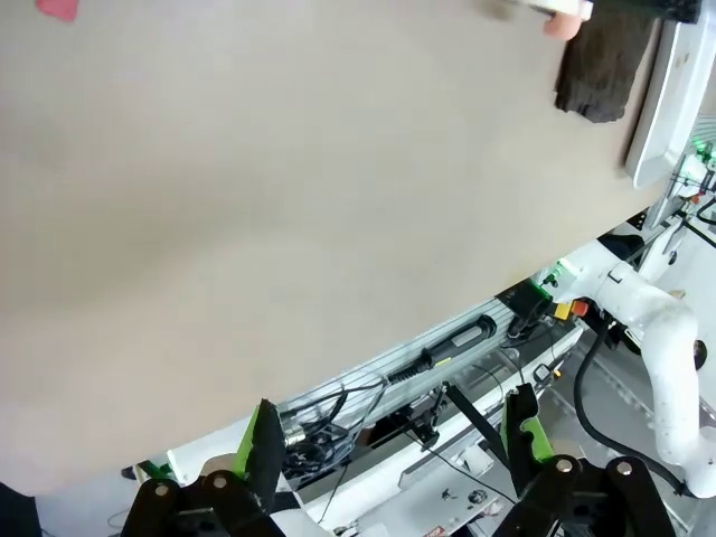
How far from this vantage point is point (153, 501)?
8.1cm

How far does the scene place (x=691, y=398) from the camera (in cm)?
58.8

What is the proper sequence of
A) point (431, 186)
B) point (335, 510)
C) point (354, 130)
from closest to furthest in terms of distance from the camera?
1. point (354, 130)
2. point (431, 186)
3. point (335, 510)

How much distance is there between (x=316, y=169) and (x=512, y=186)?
0.690ft

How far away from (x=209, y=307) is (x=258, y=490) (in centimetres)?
16.6

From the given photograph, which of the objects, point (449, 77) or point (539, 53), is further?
point (539, 53)

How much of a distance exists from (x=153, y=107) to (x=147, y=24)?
40 millimetres

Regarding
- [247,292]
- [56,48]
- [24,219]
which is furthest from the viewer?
[247,292]

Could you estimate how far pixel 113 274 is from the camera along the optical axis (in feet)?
0.633

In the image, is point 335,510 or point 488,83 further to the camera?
point 335,510

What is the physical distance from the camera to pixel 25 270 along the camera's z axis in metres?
0.158

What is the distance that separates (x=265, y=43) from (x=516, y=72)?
0.644 feet

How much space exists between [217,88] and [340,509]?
93.5 centimetres

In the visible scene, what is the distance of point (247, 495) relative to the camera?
8.6 centimetres

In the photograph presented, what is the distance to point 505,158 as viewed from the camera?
0.321 metres

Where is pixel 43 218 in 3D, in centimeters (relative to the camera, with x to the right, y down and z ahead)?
(-15.1, -2.7, 15.2)

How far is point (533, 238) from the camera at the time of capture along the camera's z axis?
1.455 feet

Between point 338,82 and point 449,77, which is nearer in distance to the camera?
point 338,82

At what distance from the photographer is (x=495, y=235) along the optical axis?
1.272ft

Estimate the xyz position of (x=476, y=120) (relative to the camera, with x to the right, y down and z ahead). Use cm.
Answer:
(8.7, -11.4, 27.5)

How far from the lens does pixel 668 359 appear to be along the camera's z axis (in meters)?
0.603

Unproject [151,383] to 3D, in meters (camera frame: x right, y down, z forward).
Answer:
(-0.145, 0.076, 0.253)

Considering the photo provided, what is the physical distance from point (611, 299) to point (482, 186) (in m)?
0.616
